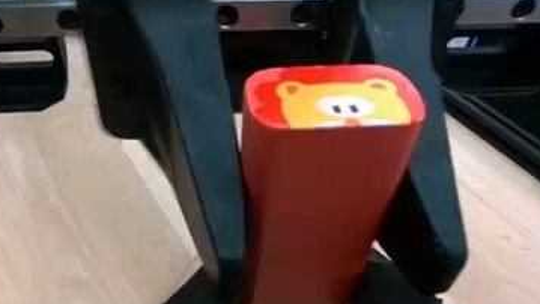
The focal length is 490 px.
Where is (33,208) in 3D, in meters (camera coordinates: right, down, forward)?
(-0.189, 0.045, 0.370)

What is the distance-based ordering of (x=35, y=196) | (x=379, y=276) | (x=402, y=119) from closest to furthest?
(x=402, y=119)
(x=379, y=276)
(x=35, y=196)

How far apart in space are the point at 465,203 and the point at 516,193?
50 mm

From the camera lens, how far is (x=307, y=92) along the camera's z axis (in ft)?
0.235

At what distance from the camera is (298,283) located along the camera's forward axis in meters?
0.090

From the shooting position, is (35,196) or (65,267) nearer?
(65,267)

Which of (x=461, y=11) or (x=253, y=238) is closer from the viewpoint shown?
(x=253, y=238)

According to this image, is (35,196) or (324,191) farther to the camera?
(35,196)

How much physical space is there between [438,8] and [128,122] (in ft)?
0.261

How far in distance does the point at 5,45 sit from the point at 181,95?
7.2 centimetres

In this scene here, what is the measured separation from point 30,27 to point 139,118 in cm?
3.5

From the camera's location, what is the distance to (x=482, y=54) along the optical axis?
16.1 centimetres

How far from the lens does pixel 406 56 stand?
9.9 cm

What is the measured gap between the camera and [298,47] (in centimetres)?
14.0

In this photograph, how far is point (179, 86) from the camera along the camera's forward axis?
0.088 meters

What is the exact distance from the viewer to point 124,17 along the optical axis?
10.2cm

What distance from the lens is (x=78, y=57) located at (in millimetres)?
526

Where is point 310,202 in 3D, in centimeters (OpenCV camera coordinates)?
(0.6, 0.8, 7.6)

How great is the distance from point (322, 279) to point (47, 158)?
38.1 centimetres

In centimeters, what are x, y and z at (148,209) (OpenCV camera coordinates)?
(-9.8, 4.6, 38.0)

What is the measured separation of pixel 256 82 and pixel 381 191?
2.6 cm

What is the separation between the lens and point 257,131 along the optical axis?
6.8 centimetres

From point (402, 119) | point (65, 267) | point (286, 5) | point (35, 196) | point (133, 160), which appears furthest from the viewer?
point (133, 160)
